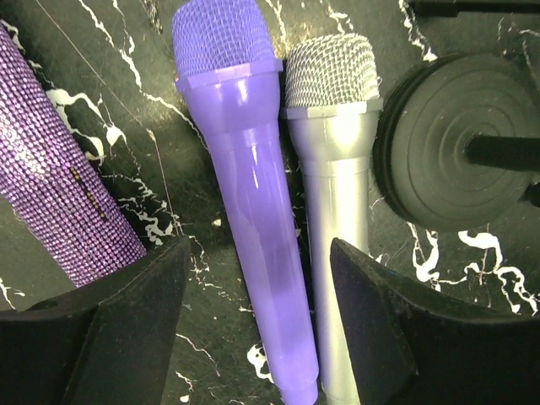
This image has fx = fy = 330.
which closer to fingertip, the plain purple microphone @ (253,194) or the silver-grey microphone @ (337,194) plain purple microphone
